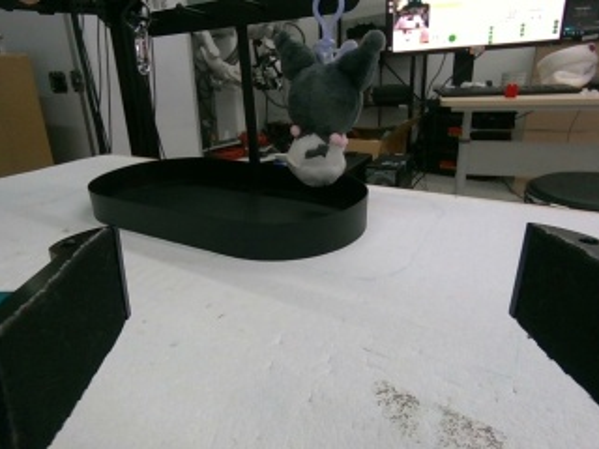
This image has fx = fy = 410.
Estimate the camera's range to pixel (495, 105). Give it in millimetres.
1271 mm.
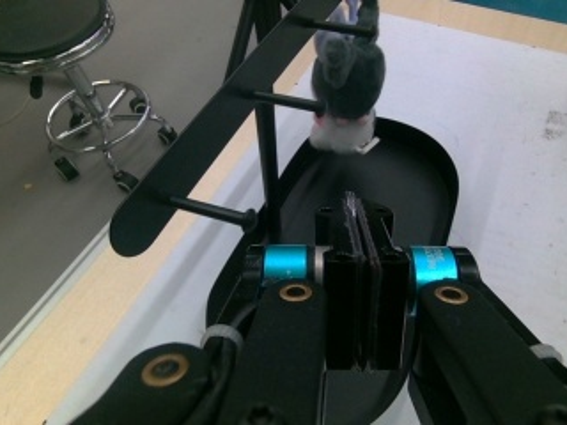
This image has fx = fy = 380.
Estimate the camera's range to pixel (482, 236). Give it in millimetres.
330 mm.
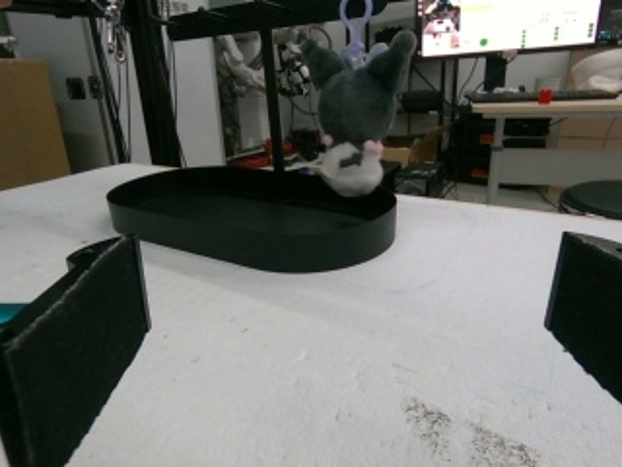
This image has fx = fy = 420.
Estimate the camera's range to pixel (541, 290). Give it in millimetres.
260 mm.
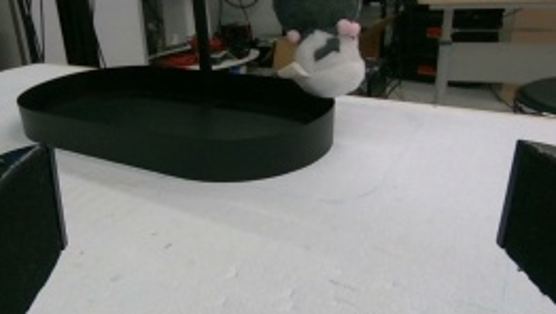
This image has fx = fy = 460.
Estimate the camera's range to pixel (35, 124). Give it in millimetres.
356 mm.
